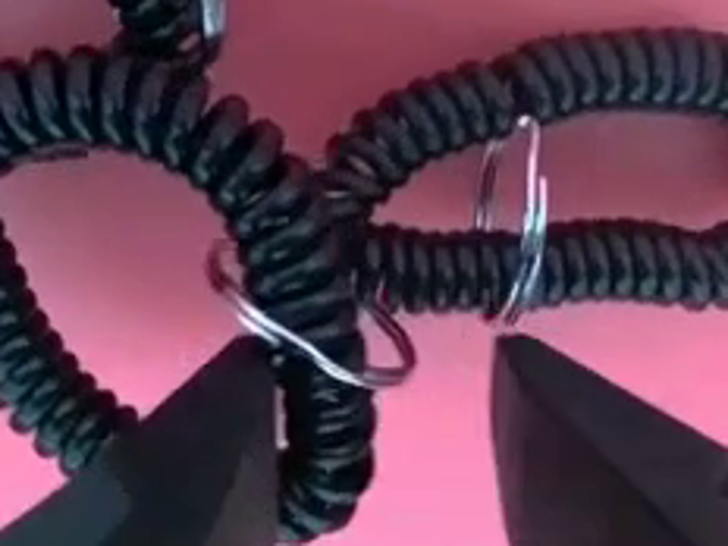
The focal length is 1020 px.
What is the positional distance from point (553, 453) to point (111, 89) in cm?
5.6

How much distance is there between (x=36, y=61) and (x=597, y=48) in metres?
0.06

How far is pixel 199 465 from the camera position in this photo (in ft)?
0.24

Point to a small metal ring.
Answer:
(321, 334)

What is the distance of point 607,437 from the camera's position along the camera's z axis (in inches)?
3.24

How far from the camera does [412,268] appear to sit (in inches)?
4.46

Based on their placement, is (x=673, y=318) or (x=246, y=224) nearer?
(x=246, y=224)

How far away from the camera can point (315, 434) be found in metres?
0.11

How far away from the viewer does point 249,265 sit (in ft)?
0.34

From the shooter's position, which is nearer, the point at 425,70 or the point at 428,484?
the point at 425,70

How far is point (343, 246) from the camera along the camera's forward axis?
107mm

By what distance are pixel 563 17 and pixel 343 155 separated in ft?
0.10

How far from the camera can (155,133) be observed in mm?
102

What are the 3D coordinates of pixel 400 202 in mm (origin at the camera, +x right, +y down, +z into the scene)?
(4, -9, 123)

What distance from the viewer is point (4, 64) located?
0.10m

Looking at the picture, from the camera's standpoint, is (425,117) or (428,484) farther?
(428,484)

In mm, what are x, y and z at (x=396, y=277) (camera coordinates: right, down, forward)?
(3, 0, 113)
